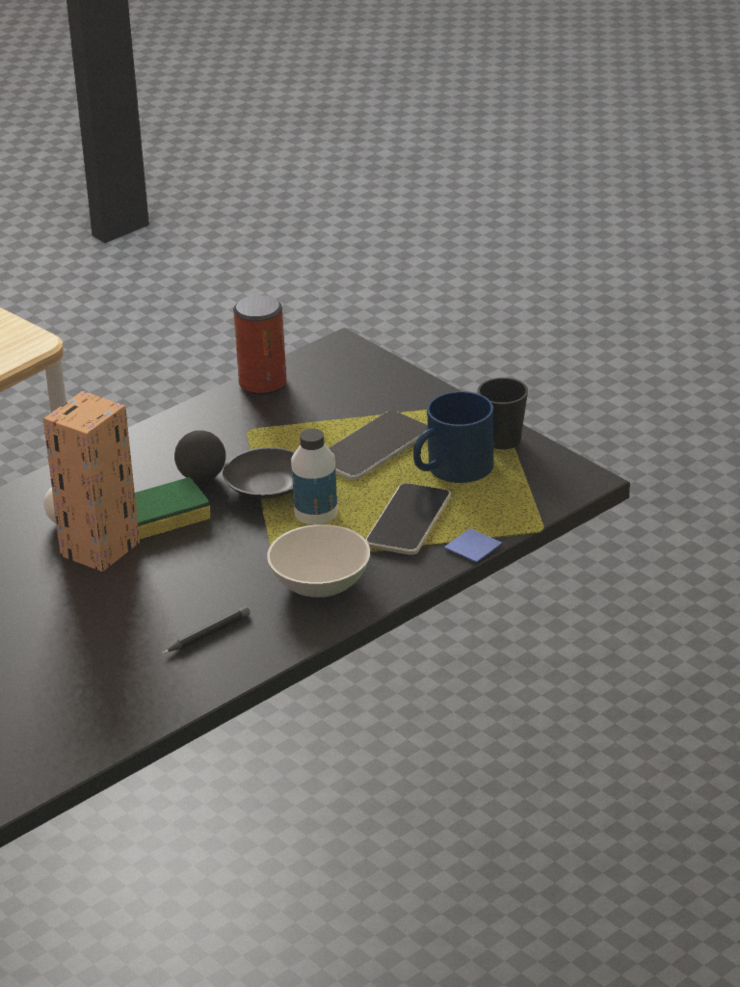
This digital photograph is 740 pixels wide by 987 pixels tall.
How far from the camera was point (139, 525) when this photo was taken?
3130mm

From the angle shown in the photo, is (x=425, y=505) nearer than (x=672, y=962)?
Yes

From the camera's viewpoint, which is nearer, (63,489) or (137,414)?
(63,489)

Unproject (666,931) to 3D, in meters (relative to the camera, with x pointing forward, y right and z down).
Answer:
(3.562, 0.420, 0.621)

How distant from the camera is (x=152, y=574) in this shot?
10.101ft

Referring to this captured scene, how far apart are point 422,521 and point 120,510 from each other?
0.375m

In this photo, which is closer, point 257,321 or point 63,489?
point 63,489

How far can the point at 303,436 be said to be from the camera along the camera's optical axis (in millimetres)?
3111

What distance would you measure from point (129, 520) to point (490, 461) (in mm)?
476

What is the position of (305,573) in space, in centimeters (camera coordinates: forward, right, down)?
(306.3, -7.8, 9.7)

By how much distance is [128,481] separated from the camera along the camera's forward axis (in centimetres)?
307.8

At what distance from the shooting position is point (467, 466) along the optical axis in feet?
10.523

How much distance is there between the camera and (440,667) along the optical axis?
161.07 inches

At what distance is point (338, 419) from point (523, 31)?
3.088 meters

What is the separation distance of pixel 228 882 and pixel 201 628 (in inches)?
32.48

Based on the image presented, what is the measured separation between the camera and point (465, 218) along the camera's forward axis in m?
5.408

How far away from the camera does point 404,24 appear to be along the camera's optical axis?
20.654ft
